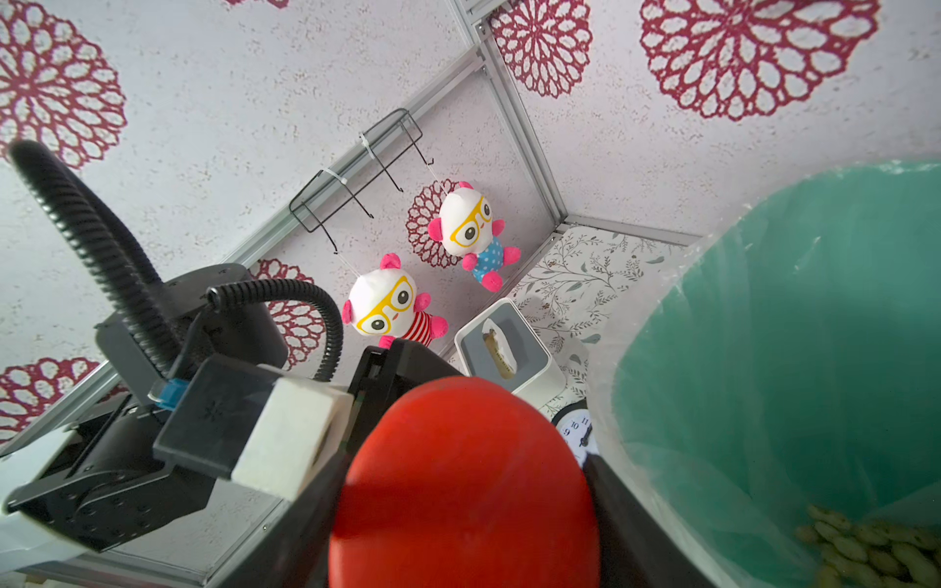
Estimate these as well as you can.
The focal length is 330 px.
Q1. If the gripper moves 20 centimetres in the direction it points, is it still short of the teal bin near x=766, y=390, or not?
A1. No.

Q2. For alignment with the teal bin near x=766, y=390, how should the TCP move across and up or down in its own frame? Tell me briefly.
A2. You'd move 21.3 centimetres right and 7.9 centimetres down.

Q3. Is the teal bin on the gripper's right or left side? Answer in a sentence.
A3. In the photo, the teal bin is found to the right of the gripper.

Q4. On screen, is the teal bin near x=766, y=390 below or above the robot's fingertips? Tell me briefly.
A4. The teal bin near x=766, y=390 appears above the robot's fingertips in the image.

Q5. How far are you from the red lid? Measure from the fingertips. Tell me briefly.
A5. The red lid sits 1.8 centimetres from the gripper's fingertips.

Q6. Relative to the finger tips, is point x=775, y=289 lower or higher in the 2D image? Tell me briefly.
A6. Point x=775, y=289 is higher in the 2D image.

